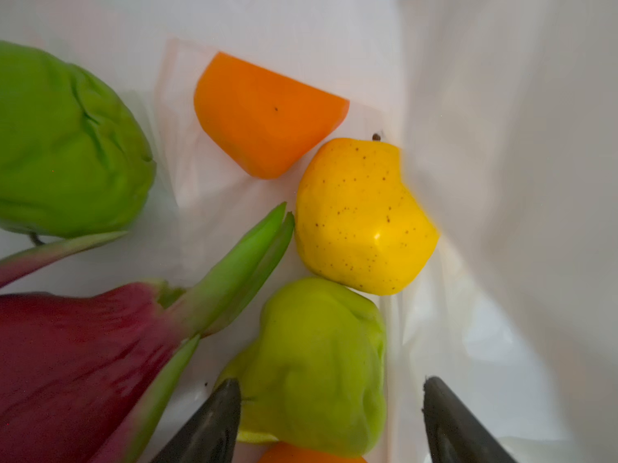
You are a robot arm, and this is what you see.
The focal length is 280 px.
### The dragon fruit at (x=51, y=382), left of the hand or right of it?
left

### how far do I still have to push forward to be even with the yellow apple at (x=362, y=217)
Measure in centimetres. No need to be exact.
5 centimetres

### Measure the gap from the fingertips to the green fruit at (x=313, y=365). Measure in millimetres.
14 millimetres

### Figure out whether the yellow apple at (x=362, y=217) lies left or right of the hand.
right

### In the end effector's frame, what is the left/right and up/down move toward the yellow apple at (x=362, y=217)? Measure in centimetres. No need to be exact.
1 centimetre to the right, 4 centimetres up

